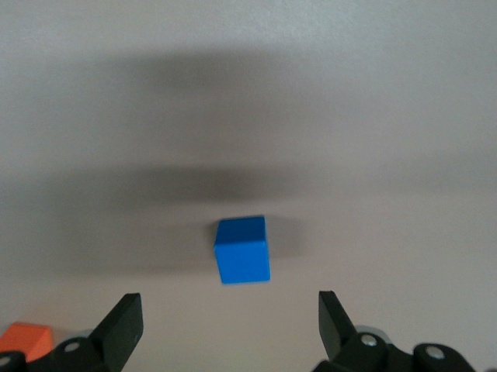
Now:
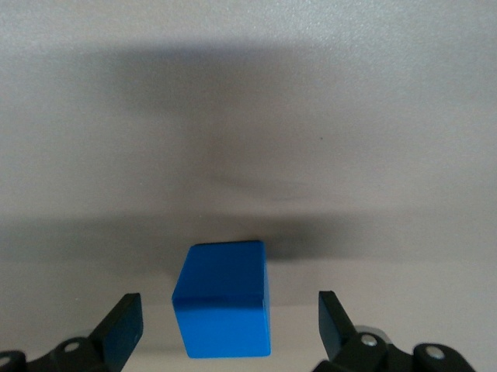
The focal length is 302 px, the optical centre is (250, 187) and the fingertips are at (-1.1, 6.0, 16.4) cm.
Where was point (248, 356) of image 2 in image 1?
[256, 281]
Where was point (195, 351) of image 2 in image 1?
[225, 278]
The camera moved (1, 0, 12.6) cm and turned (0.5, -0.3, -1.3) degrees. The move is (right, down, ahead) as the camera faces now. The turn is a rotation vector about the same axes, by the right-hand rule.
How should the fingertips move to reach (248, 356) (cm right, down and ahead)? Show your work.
In image 1: (256, 281)
Lens distortion: small
Corrected for the turn = (256, 281) rotated by (-0.5, 0.3, 1.3) degrees = (255, 284)
Shift in y = 284 − 356 = -72 px
Pixels from centre = 284 − 187 = 97 px
Depth = (focal length × move down − pixels from centre × move ahead) ÷ shift = (302 × 0 − 97 × 12.6) ÷ (-72) = (0 − 1222.2) ÷ (-72) = -1222.2 ÷ (-72) = 17.0 cm
Right of the camera = (x − centre x) × depth ÷ focal length = (248 − 250) × 17.0 ÷ 302 = -0.1 cm
Down from the camera = (y − centre y) × depth ÷ focal length = (356 − 187) × 17.0 ÷ 302 = 9.5 cm
Offset = (right, down, depth) − fingertips = (-0.1, 9.5, 17.0) − (-1.1, 6.0, 16.4) = (1.0, 3.5, 0.6) cm
Between the fingers? no
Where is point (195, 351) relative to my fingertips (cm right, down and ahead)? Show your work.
In image 1: (225, 278)
Lens distortion: small
Corrected for the turn = (225, 278) rotated by (-0.5, 0.3, 1.3) degrees = (224, 280)
Shift in y = 280 − 351 = -71 px
Pixels from centre = 280 − 187 = 93 px
Depth = (focal length × move down − pixels from centre × move ahead) ÷ shift = (302 × 0 − 93 × 12.6) ÷ (-71) = (0 − 1171.8) ÷ (-71) = -1171.8 ÷ (-71) = 16.5 cm
Right of the camera = (x − centre x) × depth ÷ focal length = (195 − 250) × 16.5 ÷ 302 = -3.0 cm
Down from the camera = (y − centre y) × depth ÷ focal length = (351 − 187) × 16.5 ÷ 302 = 9.0 cm
Offset = (right, down, depth) − fingertips = (-3.0, 9.0, 16.5) − (-1.1, 6.0, 16.4) = (-1.9, 3.0, 0.1) cm
Between the fingers? no
